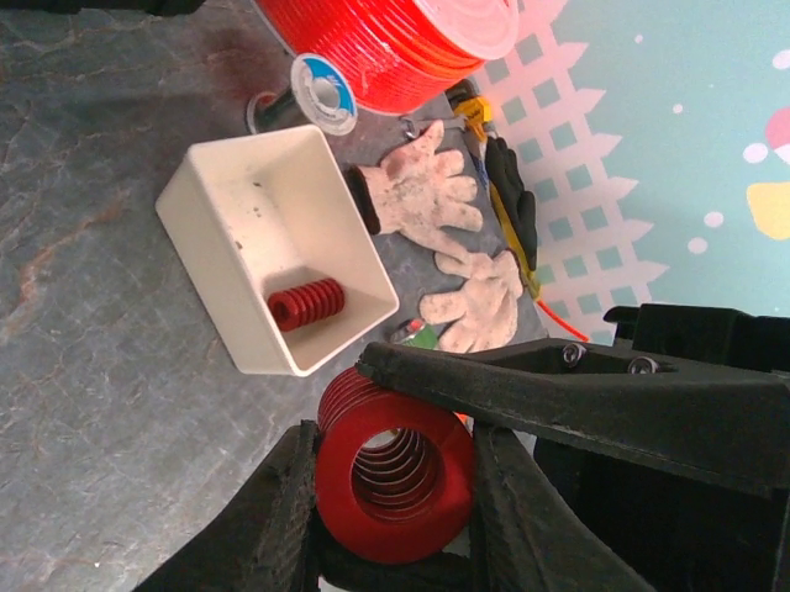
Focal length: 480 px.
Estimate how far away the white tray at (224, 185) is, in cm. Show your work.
Physical size ≈ 12.1 cm
Edge pixels: (195, 287), (355, 207)
Size in the image = √((355 - 195)² + (287 - 207)²) = 179 px
Depth = focal length × physical size / size in the image = 480 × 12.1 / 179 = 32.4 cm
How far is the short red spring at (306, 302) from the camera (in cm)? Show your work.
Physical size ≈ 2.9 cm
Edge pixels: (301, 285), (314, 322)
Size in the image = √((314 - 301)² + (322 - 285)²) = 39 px
Depth = focal length × physical size / size in the image = 480 × 2.9 / 39 = 35.7 cm
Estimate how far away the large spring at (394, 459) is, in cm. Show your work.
Physical size ≈ 3.0 cm
Edge pixels: (389, 564), (398, 393)
Size in the image = √((398 - 389)² + (564 - 393)²) = 171 px
Depth = focal length × physical size / size in the image = 480 × 3.0 / 171 = 8.4 cm
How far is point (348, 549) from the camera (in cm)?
8.6
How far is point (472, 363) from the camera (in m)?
0.096
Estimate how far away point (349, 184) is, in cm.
45.6
